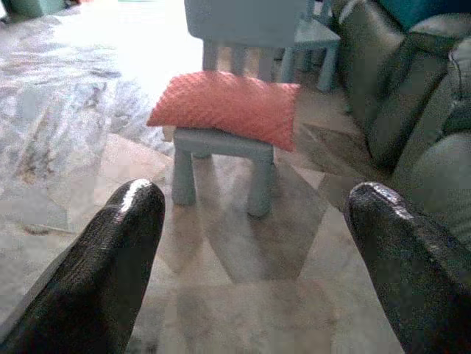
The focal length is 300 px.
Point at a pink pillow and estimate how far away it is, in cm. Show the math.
Location: (247, 107)
Endpoints: (162, 94), (294, 117)
Apparent size = √((294 − 162)² + (117 − 94)²) = 134 px
Physical size ≈ 40.1 cm
Depth = focal length × physical size ÷ apparent size = 300 × 40.1 ÷ 134 = 89.8 cm
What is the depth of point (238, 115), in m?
0.837
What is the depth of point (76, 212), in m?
1.021
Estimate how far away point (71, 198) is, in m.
1.065
